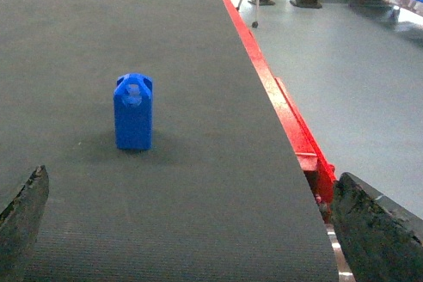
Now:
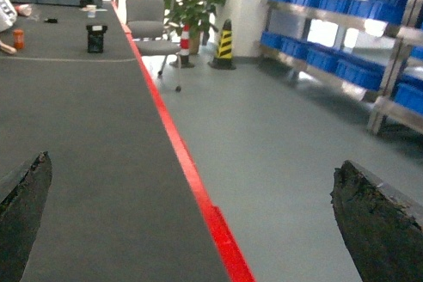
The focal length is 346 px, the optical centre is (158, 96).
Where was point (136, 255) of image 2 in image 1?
[190, 101]
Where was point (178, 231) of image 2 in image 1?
[234, 90]
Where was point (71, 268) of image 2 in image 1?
hidden
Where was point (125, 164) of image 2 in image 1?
[187, 43]
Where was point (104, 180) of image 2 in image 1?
[166, 52]
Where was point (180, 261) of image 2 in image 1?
[233, 109]
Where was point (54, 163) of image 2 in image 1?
[120, 38]
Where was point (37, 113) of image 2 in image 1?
[108, 5]
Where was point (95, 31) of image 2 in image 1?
out of view
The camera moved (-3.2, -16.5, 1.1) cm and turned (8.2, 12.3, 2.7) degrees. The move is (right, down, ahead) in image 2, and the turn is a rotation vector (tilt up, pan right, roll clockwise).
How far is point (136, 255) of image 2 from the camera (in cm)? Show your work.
Match in image 1: (190, 101)
Lens distortion: small
Corrected for the turn = (190, 101) rotated by (-8.2, -12.3, -2.7) degrees = (117, 151)
Shift in y = 151 - 255 = -104 px
Pixels from centre = 151 - 96 = 55 px
Depth = (focal length * move down - pixels from centre * move ahead) / shift = (346 * (-16.5) - 55 * 1.1) / (-104) = (-5709 - 60.5) / (-104) = -5769.5 / (-104) = 55.5 cm
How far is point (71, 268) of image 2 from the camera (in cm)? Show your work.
Match in image 1: hidden, so can't triangulate
Depth by eye ≈ 51.4 cm
